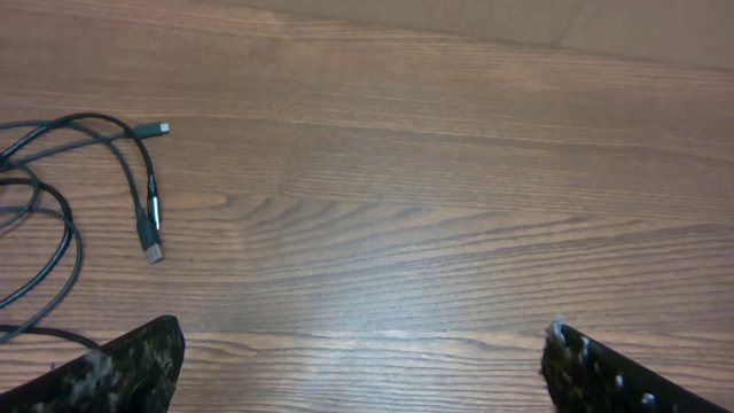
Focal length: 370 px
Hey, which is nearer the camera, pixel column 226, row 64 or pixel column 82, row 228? Pixel column 82, row 228
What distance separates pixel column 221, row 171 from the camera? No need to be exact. 36 centimeters
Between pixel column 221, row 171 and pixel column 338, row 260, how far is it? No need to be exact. 14 centimeters
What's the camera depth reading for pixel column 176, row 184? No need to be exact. 34 centimeters
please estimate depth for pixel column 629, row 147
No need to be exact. 45 centimeters
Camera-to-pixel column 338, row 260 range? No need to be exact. 34 centimeters
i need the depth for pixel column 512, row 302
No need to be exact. 35 centimeters
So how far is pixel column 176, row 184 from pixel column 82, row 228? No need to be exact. 8 centimeters
